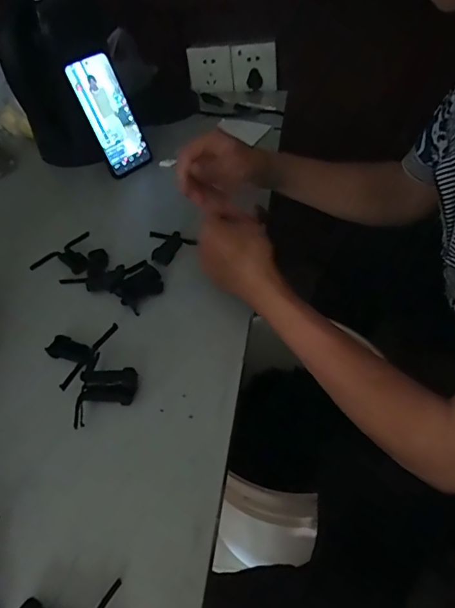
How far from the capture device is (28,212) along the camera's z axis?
0.80 metres

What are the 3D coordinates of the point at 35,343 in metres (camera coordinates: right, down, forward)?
(-0.194, 0.040, 0.479)

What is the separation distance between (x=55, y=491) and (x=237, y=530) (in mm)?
464

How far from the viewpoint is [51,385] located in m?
0.44

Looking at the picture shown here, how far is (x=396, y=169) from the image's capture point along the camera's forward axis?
23.07 inches

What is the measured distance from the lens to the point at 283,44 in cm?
99.2

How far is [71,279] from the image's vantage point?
552mm

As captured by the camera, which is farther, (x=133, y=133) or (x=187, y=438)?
(x=133, y=133)

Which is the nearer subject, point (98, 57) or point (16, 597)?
point (16, 597)

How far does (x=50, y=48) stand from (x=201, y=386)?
54.3cm

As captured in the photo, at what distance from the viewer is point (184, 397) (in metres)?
0.42

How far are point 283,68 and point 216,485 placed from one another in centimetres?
96.2

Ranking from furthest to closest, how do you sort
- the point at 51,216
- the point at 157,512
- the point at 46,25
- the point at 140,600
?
the point at 51,216
the point at 46,25
the point at 157,512
the point at 140,600

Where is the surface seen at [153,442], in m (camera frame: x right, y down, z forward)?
(-0.062, 0.116, 0.398)

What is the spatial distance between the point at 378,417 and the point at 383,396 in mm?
18

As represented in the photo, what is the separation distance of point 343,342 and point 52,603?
0.920 feet

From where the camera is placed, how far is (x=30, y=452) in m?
0.40

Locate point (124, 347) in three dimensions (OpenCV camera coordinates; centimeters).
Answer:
(-10.2, 4.3, 46.8)

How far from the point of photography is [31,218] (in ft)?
2.63

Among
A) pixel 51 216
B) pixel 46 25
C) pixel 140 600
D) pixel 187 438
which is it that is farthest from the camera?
pixel 51 216

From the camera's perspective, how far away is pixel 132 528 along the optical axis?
0.35 meters

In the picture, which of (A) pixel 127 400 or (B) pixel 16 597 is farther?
(A) pixel 127 400

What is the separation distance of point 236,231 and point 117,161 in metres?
0.36
